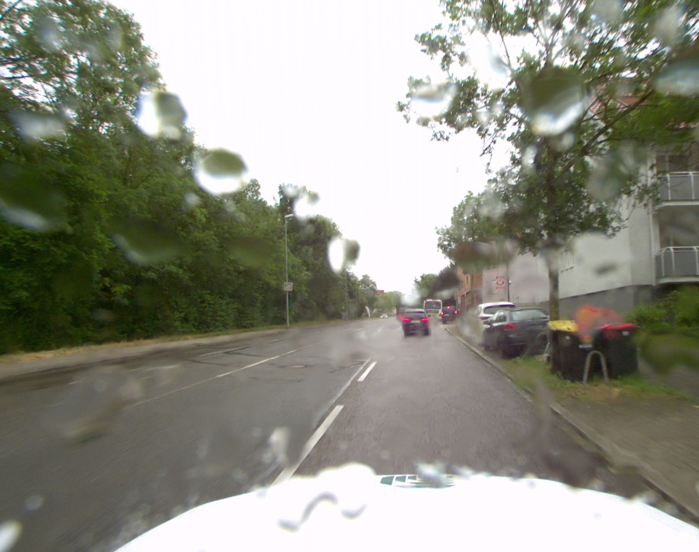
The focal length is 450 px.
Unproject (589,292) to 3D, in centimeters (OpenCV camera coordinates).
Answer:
(1096, 72, 1896)

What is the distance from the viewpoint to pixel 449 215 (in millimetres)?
25650

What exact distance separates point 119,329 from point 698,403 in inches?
1136

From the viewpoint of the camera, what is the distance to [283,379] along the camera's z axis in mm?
9487

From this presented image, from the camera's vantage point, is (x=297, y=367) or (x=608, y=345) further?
(x=297, y=367)

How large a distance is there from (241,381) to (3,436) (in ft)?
13.5

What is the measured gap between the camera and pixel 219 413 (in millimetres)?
6550

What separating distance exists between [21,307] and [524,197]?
72.6 feet

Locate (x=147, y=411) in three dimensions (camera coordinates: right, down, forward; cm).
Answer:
(-283, 195, 680)

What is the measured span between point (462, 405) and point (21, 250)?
1736 centimetres

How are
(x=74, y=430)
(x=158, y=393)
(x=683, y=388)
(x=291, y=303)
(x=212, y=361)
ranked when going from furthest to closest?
(x=291, y=303), (x=212, y=361), (x=158, y=393), (x=683, y=388), (x=74, y=430)

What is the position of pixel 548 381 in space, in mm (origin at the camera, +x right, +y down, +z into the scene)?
(3553, 1853, 7410)

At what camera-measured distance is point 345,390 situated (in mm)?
8106

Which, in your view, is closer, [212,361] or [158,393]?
[158,393]

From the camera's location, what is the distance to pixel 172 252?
1104 inches

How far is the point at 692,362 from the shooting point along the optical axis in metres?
8.93

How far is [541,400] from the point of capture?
6.67m

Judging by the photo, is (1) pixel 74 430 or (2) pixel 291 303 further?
(2) pixel 291 303

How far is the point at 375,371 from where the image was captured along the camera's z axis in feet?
33.7

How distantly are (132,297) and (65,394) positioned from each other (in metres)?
21.0

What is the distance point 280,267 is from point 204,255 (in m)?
12.3

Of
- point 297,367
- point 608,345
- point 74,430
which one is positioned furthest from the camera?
point 297,367

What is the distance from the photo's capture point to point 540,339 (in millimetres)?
11573
